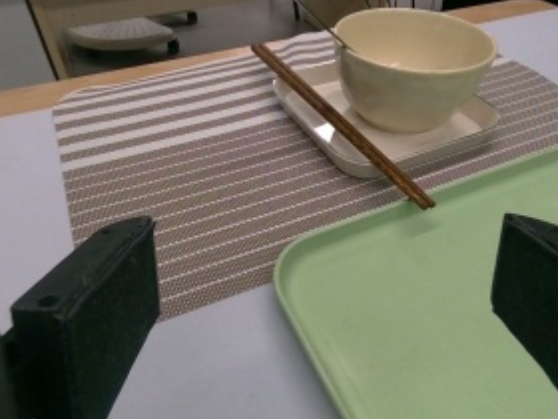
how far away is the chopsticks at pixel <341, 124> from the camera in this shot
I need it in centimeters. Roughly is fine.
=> 32cm.
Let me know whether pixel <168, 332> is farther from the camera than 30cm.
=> No.
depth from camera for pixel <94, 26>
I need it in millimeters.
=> 1756mm.
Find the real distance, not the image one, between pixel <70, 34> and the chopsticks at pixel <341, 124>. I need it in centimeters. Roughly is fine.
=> 181cm.
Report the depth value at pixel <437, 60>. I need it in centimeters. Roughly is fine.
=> 37cm.
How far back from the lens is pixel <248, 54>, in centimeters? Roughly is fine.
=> 47cm.
